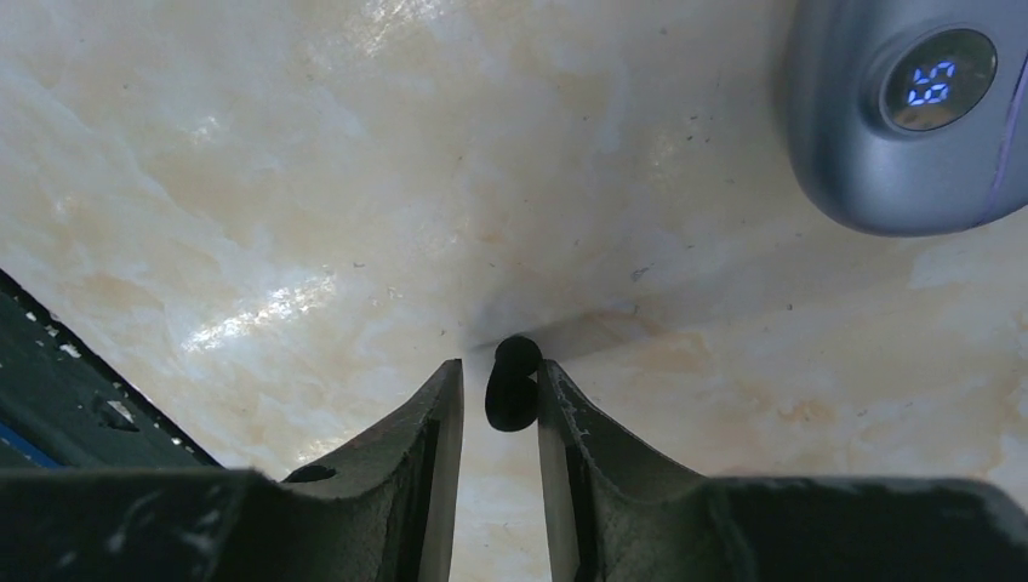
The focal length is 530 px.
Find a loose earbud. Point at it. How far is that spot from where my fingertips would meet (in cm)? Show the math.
Where the fingertips would meet: at (500, 367), depth ~ 14.9 cm
Loose earbud: at (512, 386), depth ~ 15.0 cm
Forward = object depth - fingertip depth = 15.0 - 14.9 = 0.1 cm
Right of the fingertips ~ 0.3 cm
Down from the fingertips ~ 0.6 cm
Total distance = sqrt(forward**2 + right**2 + down**2) = sqrt(0.1**2 + 0.3**2 + 0.6**2) = 0.7 cm
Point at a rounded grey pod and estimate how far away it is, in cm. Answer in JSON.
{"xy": [849, 146], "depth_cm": 8.8}
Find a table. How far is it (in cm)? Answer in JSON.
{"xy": [303, 182], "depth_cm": 13.1}
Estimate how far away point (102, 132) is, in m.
0.129
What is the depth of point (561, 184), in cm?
12.4
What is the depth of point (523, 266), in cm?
13.8
